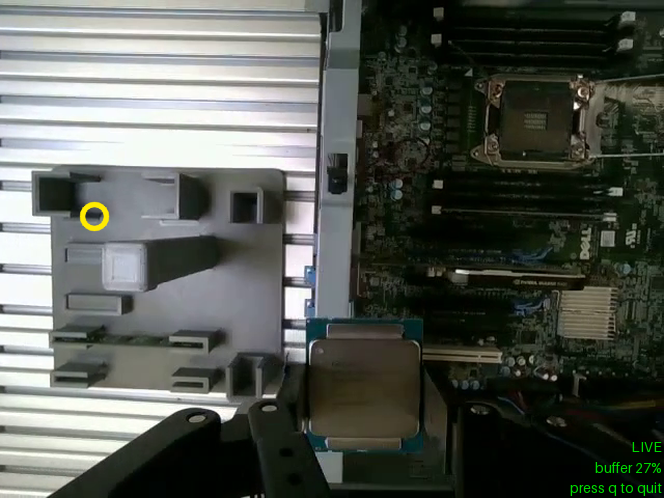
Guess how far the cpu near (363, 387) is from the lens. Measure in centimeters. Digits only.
16
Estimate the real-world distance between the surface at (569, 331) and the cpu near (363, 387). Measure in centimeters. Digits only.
27
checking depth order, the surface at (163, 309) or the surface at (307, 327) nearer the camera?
surface at (307, 327)
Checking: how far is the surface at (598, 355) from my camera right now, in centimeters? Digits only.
35
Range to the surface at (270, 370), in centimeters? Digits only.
36
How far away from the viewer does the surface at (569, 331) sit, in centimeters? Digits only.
35
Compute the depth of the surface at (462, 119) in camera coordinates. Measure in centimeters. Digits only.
34
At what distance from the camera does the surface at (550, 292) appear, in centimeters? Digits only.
35
